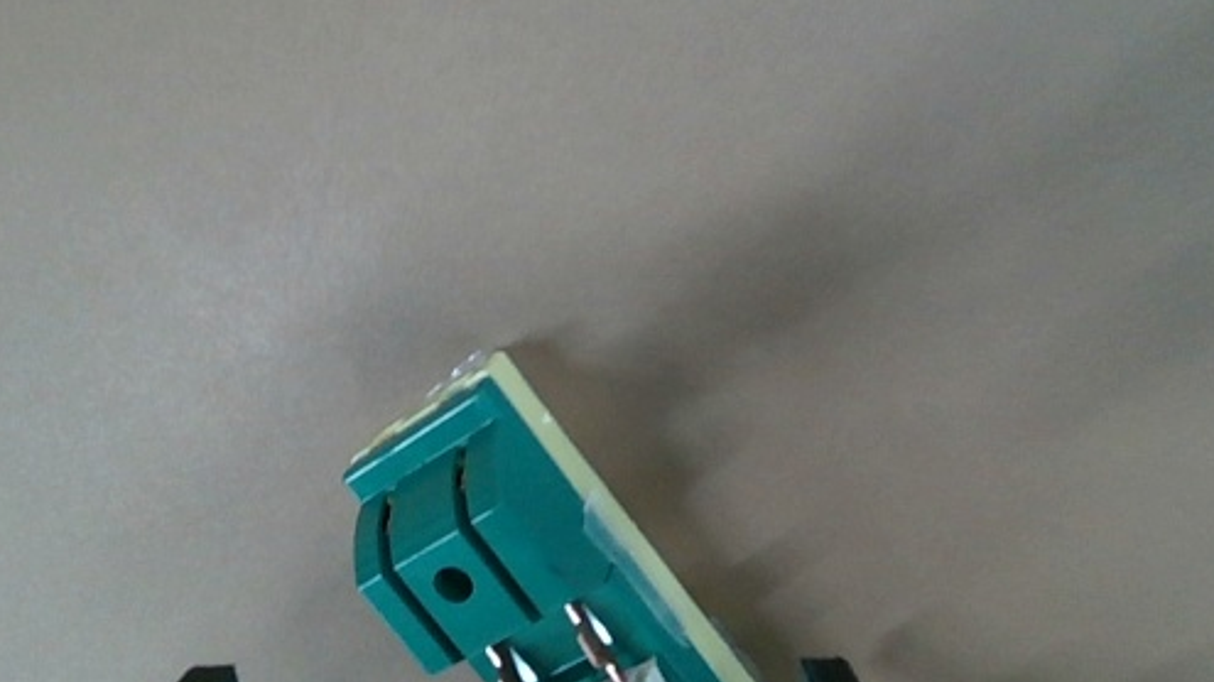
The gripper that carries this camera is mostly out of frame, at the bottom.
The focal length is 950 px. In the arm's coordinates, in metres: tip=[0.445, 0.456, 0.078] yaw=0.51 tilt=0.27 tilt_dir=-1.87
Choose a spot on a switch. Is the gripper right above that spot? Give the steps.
Switch: at (506, 550)
Where the gripper would land: (571, 551)
Gap right in the image ≈ -0.012 m
Gap up in the image ≈ 0.005 m
Image right, in the arm's axes = (cos(yaw), sin(yaw)) = (cos(0.51), sin(0.51)) = (0.873, 0.488)
Image up, in the arm's axes = (-sin(yaw), cos(yaw)) = (-0.488, 0.873)
Move = gap right · image right + gap up · image up = -0.012 · (0.873, 0.488) + 0.005 · (-0.488, 0.873) = (-0.013, -0.001) m
Target = tip + move = (0.445, 0.456) + (-0.013, -0.001) = (0.432, 0.455) m
Length of the move = √((-0.013)² + (-0.001)²) = 0.013 m
Lined up (within 0.02 m)? 0.013 < 0.02, so yes
